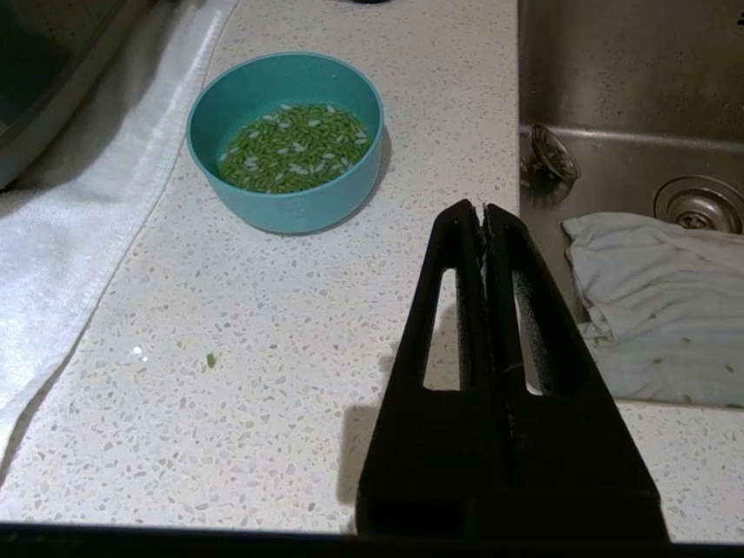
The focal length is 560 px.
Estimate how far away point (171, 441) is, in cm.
28.8
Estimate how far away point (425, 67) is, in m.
0.421
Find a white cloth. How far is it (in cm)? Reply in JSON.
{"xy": [734, 324], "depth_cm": 55.3}
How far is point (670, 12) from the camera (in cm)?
52.2
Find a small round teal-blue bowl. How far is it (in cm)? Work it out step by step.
Location: (295, 76)
Edge pixels: (285, 53), (285, 233)
Apparent size = 233 − 53 = 180 px
True size ≈ 11.4 cm
Distance = focal length × true size ÷ apparent size = 560 × 11.4 ÷ 180 = 35.5 cm
